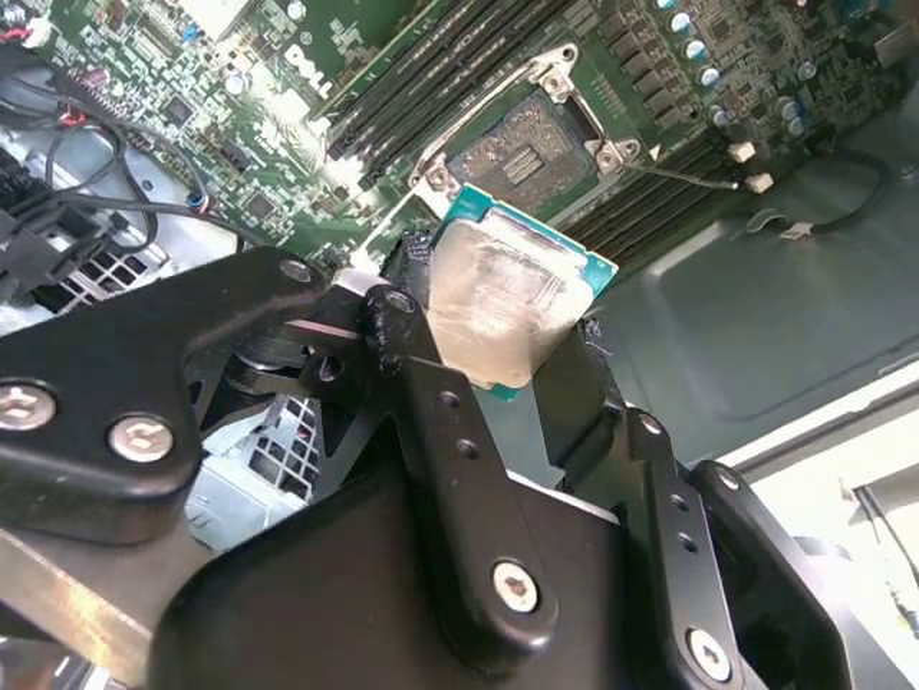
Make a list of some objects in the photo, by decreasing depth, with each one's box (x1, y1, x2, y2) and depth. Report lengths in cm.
black cable: [112, 157, 159, 256], 29.9 cm
metal CPU socket: [447, 91, 596, 214], 28.6 cm
black cable: [45, 121, 128, 193], 28.5 cm
black cable: [60, 194, 264, 246], 28.0 cm
green computer motherboard: [26, 0, 903, 264], 27.8 cm
black memory slot: [330, 0, 493, 158], 27.2 cm
black memory slot: [339, 0, 526, 157], 27.2 cm
black memory slot: [362, 0, 572, 187], 26.5 cm
black cable: [810, 147, 895, 236], 24.2 cm

